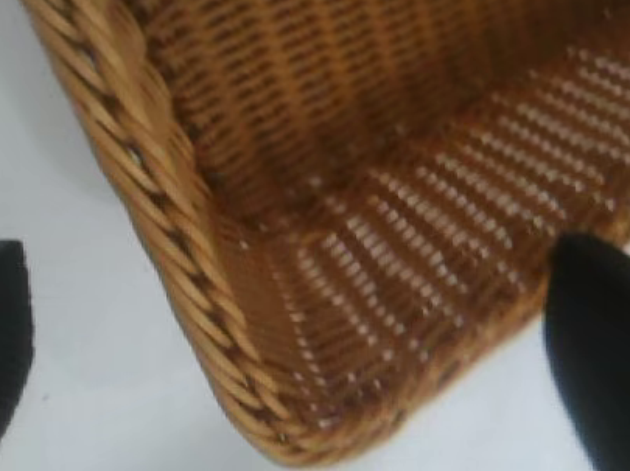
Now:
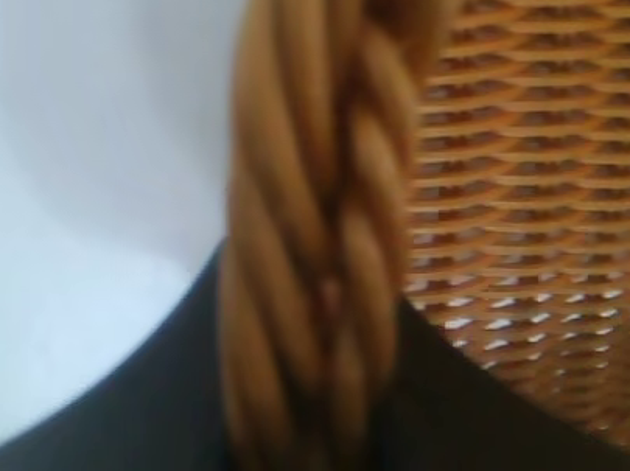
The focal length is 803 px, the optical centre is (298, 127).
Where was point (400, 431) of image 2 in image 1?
on the gripper
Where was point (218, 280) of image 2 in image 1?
on the gripper
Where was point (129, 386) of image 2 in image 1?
on the gripper
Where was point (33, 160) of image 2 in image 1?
out of view
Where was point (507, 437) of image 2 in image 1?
on the gripper
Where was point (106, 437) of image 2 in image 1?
on the gripper
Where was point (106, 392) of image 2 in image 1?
on the gripper
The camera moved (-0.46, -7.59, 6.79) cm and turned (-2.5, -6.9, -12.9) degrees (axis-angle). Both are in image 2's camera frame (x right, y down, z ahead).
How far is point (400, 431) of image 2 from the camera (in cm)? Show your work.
Same point in image 1: it moves with the camera, so can't triangulate
Depth ≈ 6.8 cm
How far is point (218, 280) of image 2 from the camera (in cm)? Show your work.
Same point in image 1: it moves with the camera, so can't triangulate
Depth ≈ 10.3 cm
